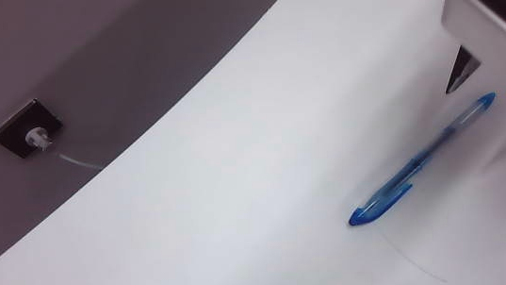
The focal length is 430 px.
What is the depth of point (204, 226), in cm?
31.1
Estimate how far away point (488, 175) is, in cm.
31.0
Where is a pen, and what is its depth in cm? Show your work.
Location: (424, 159)
Edge pixels: (353, 226), (493, 99)
Span in pixels = sqrt((493 - 353)^2 + (226 - 99)^2) = 189 px
Physical span ≈ 14.9 cm
Depth = focal length * physical span / span in pixels = 430 * 14.9 / 189 = 33.9 cm
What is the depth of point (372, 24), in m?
0.363
